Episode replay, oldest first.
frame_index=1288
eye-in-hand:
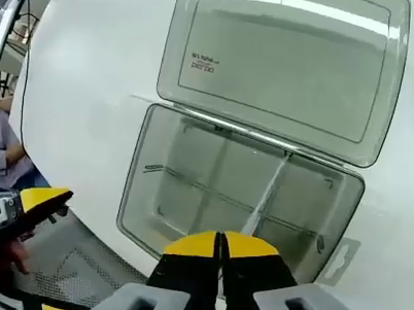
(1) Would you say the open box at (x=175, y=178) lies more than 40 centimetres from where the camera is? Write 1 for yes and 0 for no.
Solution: 0
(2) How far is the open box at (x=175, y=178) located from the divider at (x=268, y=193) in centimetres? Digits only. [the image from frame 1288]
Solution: 8.7
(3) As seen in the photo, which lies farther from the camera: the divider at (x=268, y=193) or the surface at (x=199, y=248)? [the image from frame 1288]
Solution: divider at (x=268, y=193)
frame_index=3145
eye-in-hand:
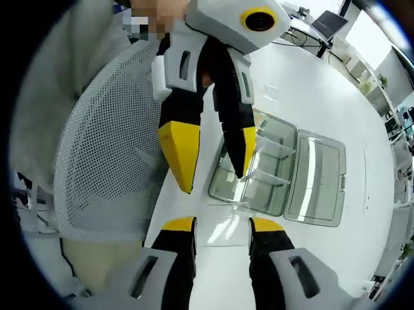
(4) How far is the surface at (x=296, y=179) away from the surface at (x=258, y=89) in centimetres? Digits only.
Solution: 23.0
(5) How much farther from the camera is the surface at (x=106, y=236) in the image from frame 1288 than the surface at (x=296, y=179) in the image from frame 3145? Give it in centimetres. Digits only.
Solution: 4.9
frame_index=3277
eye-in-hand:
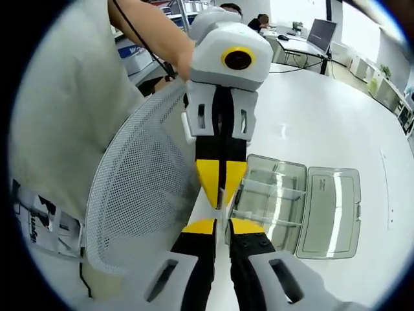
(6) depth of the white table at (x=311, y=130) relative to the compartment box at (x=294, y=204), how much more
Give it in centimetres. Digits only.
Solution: 8.9
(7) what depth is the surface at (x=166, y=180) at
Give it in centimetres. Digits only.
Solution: 25.7
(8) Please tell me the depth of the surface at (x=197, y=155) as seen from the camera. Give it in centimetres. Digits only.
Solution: 11.9
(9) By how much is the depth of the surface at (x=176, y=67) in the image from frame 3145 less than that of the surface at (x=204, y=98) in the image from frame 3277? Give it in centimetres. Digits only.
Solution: 6.1
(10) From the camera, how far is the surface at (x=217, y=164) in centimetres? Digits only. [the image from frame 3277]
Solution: 12.2
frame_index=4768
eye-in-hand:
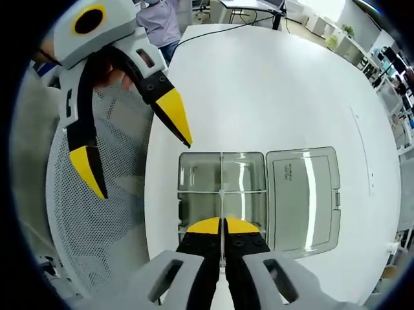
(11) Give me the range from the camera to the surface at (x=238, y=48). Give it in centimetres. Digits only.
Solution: 31.8
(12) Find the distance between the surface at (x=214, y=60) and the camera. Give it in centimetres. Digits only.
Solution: 29.9
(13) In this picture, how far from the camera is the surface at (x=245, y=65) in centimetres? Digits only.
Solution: 29.4
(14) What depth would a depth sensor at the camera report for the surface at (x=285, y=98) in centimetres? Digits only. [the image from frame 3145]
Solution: 30.0
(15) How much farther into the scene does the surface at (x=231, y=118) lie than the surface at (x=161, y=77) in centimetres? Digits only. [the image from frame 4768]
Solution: 15.9
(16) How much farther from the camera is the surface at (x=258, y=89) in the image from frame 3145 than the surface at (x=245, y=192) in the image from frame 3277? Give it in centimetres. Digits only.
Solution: 4.2
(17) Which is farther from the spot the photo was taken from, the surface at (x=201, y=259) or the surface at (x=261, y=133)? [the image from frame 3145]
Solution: surface at (x=261, y=133)
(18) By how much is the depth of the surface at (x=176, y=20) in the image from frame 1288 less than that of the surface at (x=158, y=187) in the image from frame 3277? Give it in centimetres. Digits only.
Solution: 10.1
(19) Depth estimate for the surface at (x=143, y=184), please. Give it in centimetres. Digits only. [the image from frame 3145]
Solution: 21.6
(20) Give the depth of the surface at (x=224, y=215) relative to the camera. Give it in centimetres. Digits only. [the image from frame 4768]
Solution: 20.3
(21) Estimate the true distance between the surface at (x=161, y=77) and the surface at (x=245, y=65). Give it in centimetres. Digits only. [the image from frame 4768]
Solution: 29.7
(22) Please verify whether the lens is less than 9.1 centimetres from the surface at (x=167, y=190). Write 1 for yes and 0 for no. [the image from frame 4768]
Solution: 0
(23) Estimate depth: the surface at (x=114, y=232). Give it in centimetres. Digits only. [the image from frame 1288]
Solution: 24.3
